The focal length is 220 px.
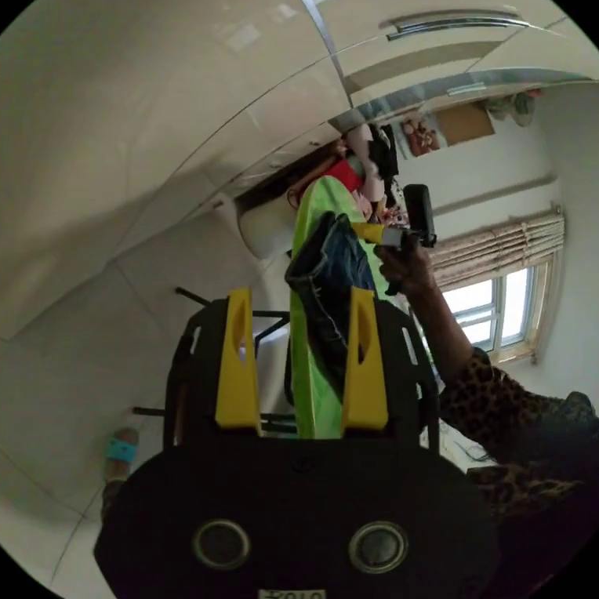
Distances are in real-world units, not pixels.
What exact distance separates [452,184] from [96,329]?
110.86 inches

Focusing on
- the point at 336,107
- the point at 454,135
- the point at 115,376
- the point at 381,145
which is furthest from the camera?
the point at 454,135

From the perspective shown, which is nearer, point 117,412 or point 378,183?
point 117,412

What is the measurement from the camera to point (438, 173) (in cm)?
168.2

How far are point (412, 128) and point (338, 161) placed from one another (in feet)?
4.02

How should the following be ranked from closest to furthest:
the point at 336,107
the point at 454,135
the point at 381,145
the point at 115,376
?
the point at 336,107, the point at 115,376, the point at 381,145, the point at 454,135

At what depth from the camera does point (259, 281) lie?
1601mm

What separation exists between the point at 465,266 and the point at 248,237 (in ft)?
6.88

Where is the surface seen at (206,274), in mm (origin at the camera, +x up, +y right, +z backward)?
(142, -527, -1180)

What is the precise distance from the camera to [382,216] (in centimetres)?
203.8

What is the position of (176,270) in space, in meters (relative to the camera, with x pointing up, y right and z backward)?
(0.145, -0.621, -1.002)

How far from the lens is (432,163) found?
1645 mm

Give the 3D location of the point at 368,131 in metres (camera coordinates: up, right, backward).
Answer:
(0.815, 0.343, -0.861)

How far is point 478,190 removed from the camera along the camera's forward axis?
1.62 meters

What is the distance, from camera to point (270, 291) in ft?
5.65

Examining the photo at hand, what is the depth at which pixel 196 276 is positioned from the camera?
111.2 cm

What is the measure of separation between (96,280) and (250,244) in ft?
3.38

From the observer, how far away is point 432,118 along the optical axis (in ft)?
4.43

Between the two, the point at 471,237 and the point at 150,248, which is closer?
the point at 150,248

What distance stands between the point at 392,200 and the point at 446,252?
82.8 cm

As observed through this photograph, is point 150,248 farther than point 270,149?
Yes

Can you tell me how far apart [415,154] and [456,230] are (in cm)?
86.1

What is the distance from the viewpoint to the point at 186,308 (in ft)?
3.38
